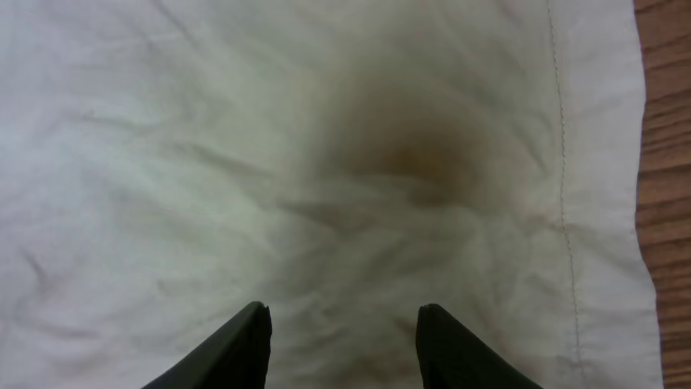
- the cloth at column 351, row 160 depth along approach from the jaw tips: 5.8 centimeters
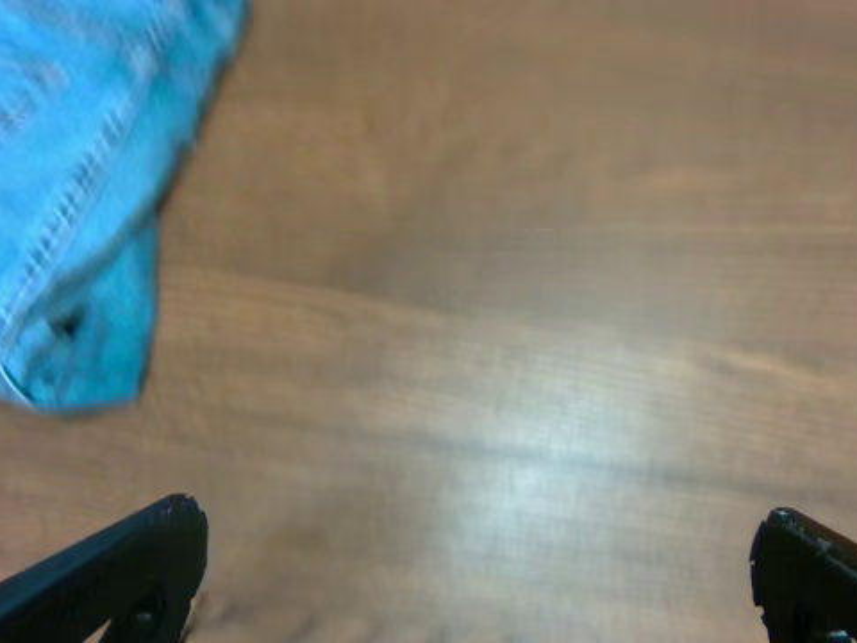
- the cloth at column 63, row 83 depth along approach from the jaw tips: 26.5 centimeters
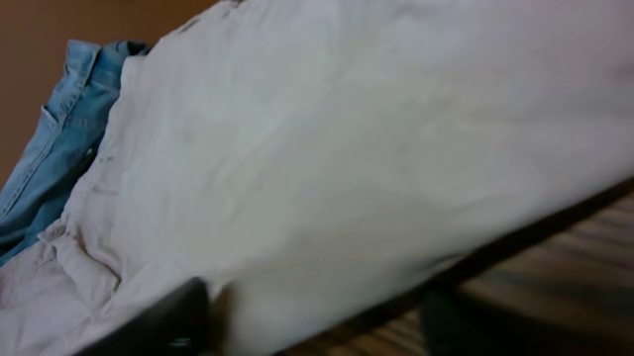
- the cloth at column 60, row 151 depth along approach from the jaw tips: 26.4 centimeters
